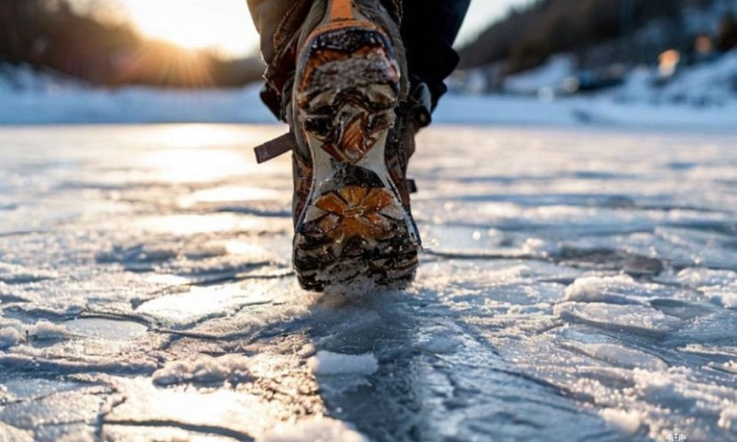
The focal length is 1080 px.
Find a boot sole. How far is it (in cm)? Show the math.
Location: (351, 163)
Edge pixels: (344, 21), (358, 281)
Size in pixels = √((358 - 344)² + (281 - 21)²) = 260 px
Real size ≈ 24.0 cm
Depth = focal length × real size / size in pixels = 1080 × 24.0 / 260 = 99.7 cm
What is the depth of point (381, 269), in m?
1.044
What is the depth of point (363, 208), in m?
0.998
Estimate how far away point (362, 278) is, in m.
1.055
